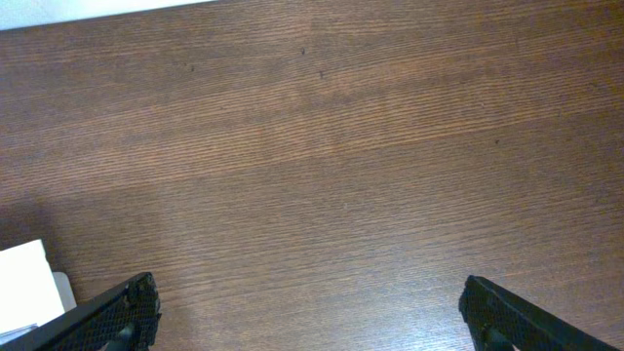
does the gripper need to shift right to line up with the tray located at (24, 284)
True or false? False
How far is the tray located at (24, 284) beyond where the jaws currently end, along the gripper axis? Around 11.2 centimeters to go.
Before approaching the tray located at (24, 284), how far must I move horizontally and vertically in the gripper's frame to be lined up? It's 22.1 centimeters left and 10.7 centimeters down.
